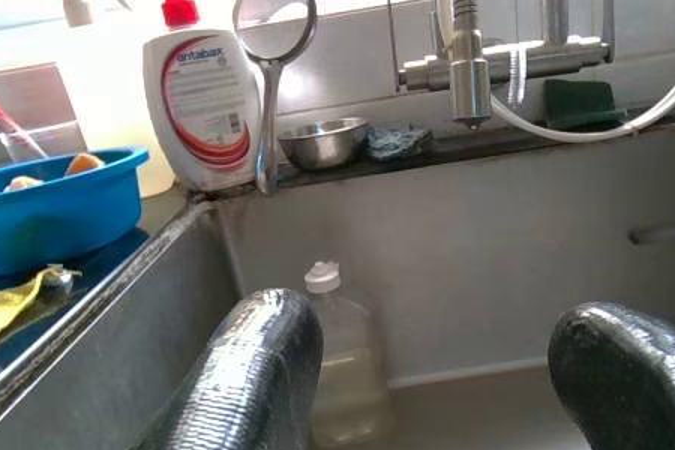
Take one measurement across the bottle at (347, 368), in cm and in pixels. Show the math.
Real size ≈ 13.6 cm
Edges: (345, 295), (351, 443)
Apparent size = √((351 − 345)² + (443 − 295)²) = 148 px
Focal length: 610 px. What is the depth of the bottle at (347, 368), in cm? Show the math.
Depth = focal length × real size / apparent size = 610 × 13.6 / 148 = 56.1 cm
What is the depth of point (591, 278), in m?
0.58
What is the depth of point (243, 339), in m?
0.08
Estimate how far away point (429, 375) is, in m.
0.61
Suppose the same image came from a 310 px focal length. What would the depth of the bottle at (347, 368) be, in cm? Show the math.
Depth = focal length × real size / apparent size = 310 × 13.6 / 148 = 28.5 cm
